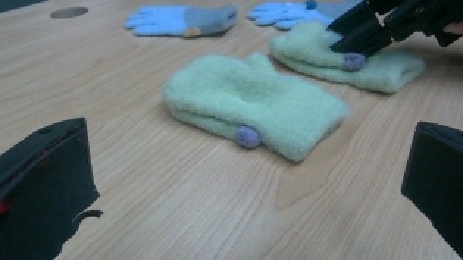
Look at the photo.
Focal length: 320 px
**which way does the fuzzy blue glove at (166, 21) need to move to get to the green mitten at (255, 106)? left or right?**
Right.

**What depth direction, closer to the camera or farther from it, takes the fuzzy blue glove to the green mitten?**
Closer.

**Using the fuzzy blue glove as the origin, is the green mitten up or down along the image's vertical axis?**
Down.

